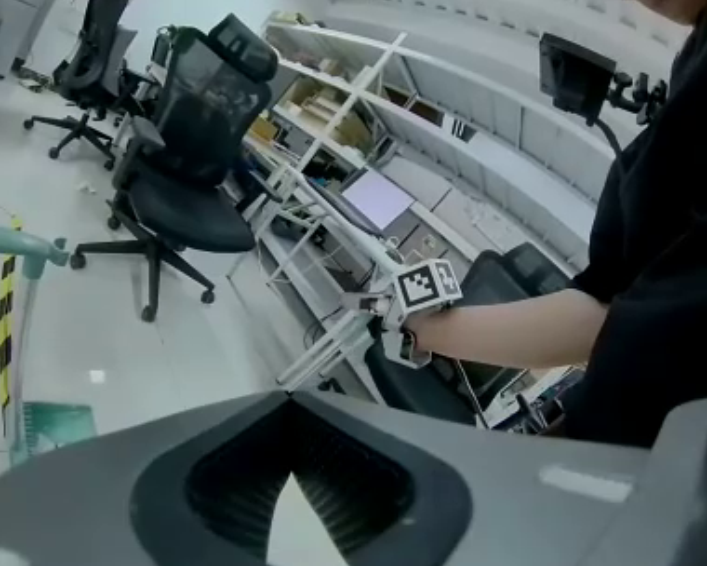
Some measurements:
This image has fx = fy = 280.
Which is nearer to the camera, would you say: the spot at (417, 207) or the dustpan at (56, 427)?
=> the dustpan at (56, 427)
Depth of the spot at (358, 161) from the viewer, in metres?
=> roughly 1.775 m
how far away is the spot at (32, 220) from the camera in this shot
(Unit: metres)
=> roughly 0.677 m
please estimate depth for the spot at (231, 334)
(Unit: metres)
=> roughly 1.271 m
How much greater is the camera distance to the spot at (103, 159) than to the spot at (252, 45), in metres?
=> roughly 0.436 m
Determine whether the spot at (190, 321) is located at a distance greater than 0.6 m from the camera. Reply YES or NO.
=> YES
